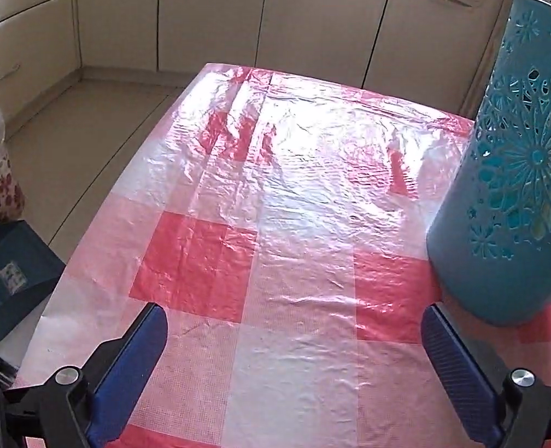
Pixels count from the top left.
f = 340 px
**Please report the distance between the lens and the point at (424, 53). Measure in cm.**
Somewhere near 90 centimetres.

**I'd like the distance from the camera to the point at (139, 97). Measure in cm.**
The depth is 109 centimetres.

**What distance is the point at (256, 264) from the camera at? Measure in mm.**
It's 170 millimetres away.

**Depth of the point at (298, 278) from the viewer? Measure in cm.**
Depth: 17 centimetres.

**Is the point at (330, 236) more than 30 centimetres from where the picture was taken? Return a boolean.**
false

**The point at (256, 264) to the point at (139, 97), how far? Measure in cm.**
~115 centimetres

